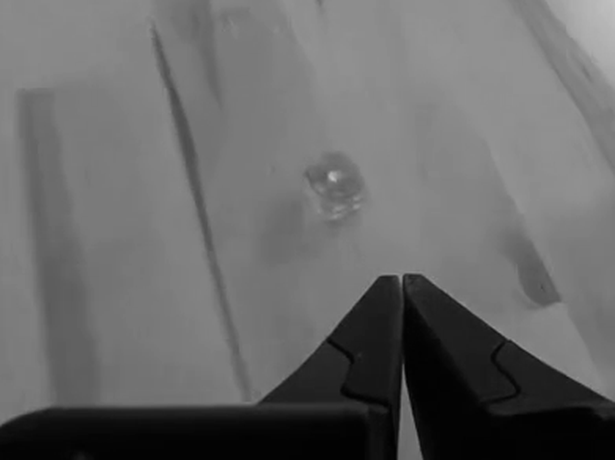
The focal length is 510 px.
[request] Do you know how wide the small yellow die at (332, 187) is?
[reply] About 1.6 cm across.
